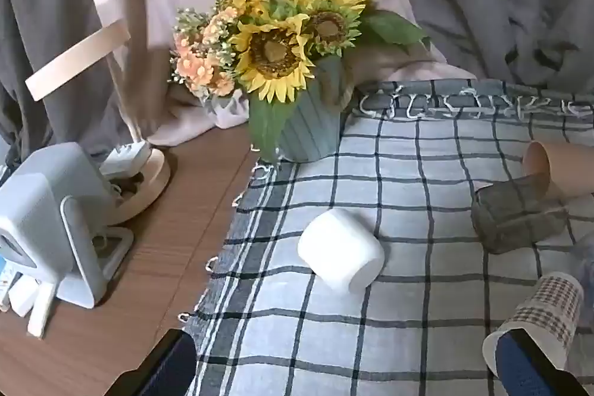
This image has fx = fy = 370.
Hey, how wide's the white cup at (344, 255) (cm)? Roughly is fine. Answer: 8 centimeters
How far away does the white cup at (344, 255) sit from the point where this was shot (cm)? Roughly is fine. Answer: 33 centimeters
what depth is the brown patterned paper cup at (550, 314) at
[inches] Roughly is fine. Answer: 10 inches
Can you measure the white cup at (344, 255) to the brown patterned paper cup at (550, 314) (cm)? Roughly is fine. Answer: 19 centimeters
